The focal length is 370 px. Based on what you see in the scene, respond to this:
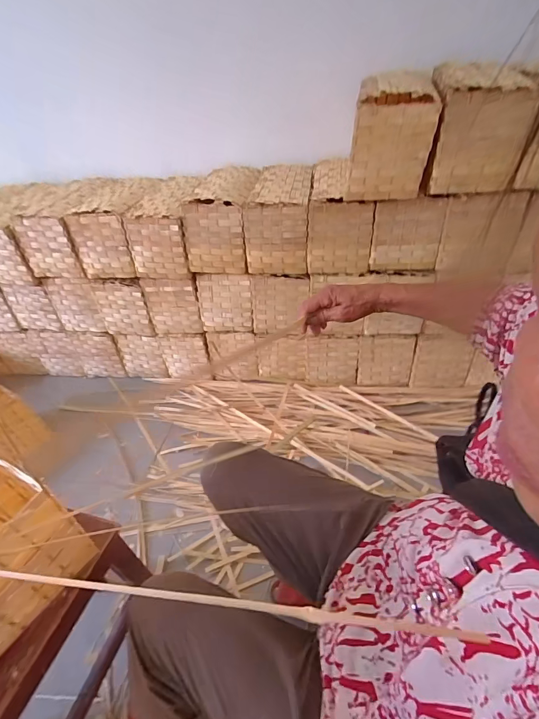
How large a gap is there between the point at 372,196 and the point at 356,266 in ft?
0.655

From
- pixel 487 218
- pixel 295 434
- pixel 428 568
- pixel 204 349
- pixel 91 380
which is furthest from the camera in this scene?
pixel 91 380

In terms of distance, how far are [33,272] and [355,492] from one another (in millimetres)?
1290

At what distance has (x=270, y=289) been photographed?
1193mm

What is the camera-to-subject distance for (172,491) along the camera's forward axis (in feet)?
3.472

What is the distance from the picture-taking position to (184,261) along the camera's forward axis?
1162mm

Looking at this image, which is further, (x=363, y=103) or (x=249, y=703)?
(x=363, y=103)

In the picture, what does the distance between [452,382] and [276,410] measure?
616mm

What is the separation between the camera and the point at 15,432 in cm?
114.0

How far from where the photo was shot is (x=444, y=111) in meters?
0.830

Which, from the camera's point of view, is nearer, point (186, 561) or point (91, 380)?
point (186, 561)

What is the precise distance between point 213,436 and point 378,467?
527 millimetres

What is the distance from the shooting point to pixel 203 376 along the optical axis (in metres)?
1.421

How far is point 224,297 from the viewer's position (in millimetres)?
1234

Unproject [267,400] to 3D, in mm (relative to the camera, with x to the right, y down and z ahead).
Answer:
(-7, 151, 1316)

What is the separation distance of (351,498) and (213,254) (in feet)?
2.836

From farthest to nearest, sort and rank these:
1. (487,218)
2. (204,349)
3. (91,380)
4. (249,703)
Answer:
(91,380), (204,349), (487,218), (249,703)

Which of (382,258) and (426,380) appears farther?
(426,380)

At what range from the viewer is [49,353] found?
1.491 m

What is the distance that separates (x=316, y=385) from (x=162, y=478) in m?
0.614

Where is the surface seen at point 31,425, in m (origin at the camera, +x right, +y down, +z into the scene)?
(-0.785, 0.220, 1.187)

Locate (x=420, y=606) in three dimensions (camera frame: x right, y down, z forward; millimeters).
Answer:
(118, 193, 279)

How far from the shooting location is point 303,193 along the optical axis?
1.086 m
